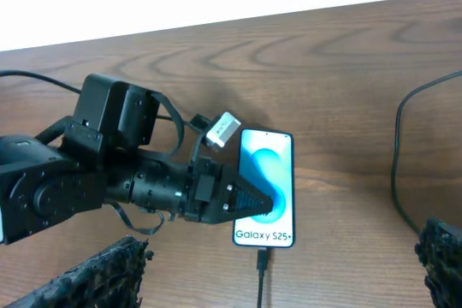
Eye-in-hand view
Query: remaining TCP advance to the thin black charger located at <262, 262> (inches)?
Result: 7.1
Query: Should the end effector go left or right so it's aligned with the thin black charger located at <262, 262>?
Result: left
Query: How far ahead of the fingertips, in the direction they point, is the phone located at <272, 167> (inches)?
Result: 10.7
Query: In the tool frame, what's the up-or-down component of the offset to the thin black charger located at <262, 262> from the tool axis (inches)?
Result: 7.5 down
